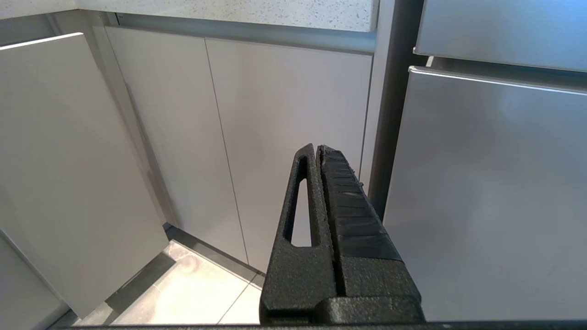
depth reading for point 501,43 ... 24 centimeters
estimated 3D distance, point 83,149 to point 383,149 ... 64 centimeters
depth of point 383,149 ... 46 centimeters
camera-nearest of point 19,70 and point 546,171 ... point 546,171
